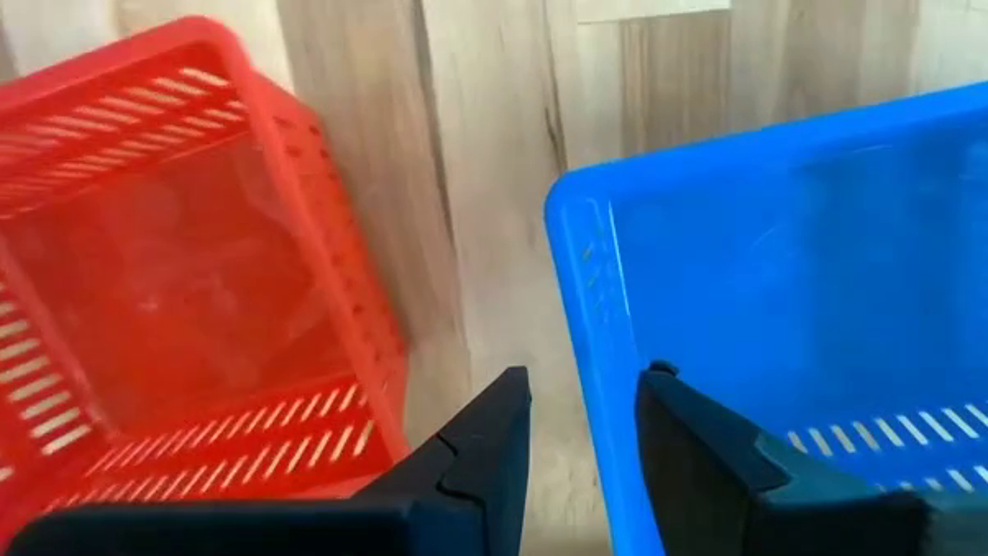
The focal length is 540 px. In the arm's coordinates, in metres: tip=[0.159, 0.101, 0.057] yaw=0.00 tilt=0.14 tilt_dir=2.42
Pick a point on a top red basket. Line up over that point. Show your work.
Top red basket: at (194, 310)
Where the gripper would land: (589, 296)
Error right in the picture: about -0.136 m
Error up in the picture: about -0.007 m
Picture right, in the arm's axes = (cos(yaw), sin(yaw)) = (cos(0.00), sin(0.00)) = (1.000, 0.000)
Picture up, in the arm's axes = (-sin(yaw), cos(yaw)) = (0.000, 1.000)
Move = error right * picture right + error up * picture up = -0.136 * (1.000, 0.000) + (-0.007) * (0.000, 1.000) = (-0.136, -0.007) m
Goal = tip + move = (0.159, 0.101) + (-0.136, -0.007) = (0.023, 0.094) m
Length of the move = sqrt((-0.136)^2 + (-0.007)^2) = 0.136 m
Lined up to begin with (within 0.02 m)? 0.136 >= 0.02, so no
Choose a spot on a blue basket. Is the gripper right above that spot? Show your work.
Blue basket: at (808, 256)
Where the gripper would land: (589, 296)
Error right in the picture: about 0.069 m
Error up in the picture: about 0.014 m
Picture right, in the arm's axes = (cos(yaw), sin(yaw)) = (cos(0.00), sin(0.00)) = (1.000, 0.000)
Picture up, in the arm's axes = (-sin(yaw), cos(yaw)) = (0.000, 1.000)
Move = error right * picture right + error up * picture up = 0.069 * (1.000, 0.000) + 0.014 * (0.000, 1.000) = (0.069, 0.014) m
Goal = tip + move = (0.159, 0.101) + (0.069, 0.014) = (0.228, 0.115) m
Length of the move = sqrt(0.069^2 + 0.014^2) = 0.070 m
Lined up (within 0.02 m)? 0.070 >= 0.02, so no
